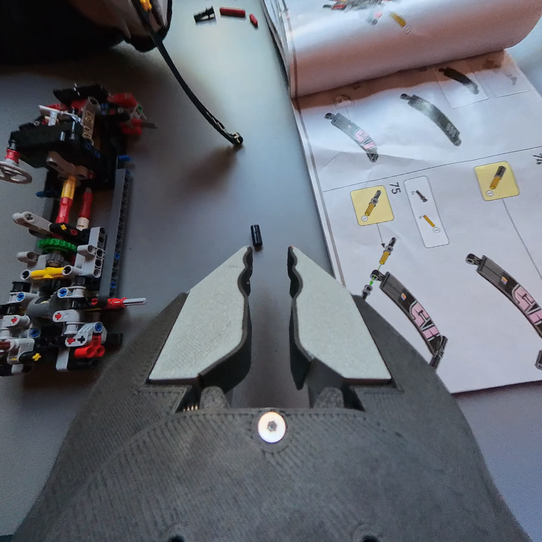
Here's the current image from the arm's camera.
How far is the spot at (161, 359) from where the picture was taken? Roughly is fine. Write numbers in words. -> seven centimetres
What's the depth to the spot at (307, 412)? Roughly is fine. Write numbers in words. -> five centimetres
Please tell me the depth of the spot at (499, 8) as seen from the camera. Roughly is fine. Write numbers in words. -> seventeen centimetres
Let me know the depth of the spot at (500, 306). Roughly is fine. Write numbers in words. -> fifteen centimetres
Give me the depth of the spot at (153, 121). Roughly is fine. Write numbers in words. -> twenty-three centimetres
